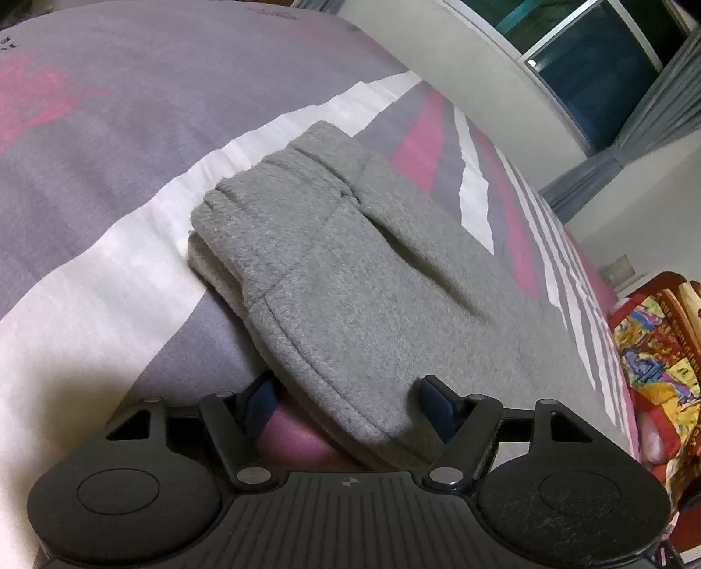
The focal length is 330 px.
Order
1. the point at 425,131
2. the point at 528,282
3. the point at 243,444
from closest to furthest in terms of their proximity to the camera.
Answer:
the point at 243,444, the point at 528,282, the point at 425,131

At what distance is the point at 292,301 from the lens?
11.7 cm

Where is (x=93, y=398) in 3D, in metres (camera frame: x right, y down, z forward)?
(-0.087, 0.034, 0.083)

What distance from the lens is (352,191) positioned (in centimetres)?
16.8

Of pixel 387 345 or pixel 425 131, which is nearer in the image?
pixel 387 345

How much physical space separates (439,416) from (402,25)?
73.07 inches

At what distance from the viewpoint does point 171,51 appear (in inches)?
7.33

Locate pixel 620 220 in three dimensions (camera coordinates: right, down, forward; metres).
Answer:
(1.805, -0.532, 1.527)

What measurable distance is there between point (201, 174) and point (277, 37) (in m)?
0.334

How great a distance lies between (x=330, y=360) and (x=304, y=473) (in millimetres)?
58

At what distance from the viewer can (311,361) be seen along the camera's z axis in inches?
4.45

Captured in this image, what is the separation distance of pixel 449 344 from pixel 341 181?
103 mm

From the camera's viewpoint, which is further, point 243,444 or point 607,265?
point 607,265

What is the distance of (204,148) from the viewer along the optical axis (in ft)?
0.535

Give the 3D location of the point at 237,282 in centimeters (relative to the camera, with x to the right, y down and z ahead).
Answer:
(-4.3, -0.7, 12.4)

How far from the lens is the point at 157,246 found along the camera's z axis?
0.401 ft

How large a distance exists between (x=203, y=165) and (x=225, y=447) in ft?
0.493

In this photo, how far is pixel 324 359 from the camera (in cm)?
11.6

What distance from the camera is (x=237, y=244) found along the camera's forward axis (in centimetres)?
11.2

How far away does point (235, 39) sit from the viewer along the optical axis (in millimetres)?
258

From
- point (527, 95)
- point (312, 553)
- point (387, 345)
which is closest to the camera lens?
point (312, 553)

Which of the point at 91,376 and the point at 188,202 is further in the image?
the point at 188,202

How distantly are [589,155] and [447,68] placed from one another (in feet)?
3.312
